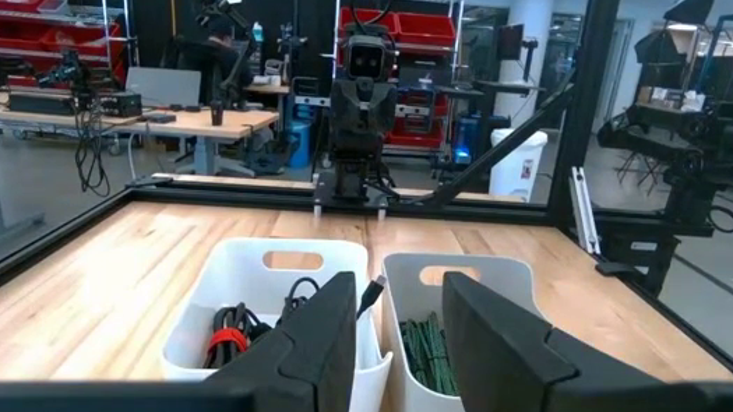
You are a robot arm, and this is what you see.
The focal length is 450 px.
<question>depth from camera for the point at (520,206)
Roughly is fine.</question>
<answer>Roughly 828mm.</answer>
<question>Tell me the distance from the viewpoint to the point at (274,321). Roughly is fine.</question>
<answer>Approximately 423mm.</answer>
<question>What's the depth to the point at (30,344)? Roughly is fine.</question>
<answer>376mm.</answer>
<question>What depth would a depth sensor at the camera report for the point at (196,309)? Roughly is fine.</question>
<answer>Its depth is about 316mm.</answer>
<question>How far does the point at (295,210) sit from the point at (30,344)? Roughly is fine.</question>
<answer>Roughly 438mm in a straight line.</answer>
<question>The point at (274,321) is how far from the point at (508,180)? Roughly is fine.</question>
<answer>Best guess: 3413mm.</answer>
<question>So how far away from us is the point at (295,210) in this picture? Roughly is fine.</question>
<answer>Roughly 766mm.</answer>
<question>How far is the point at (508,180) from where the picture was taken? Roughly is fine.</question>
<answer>I'd say 3598mm.</answer>
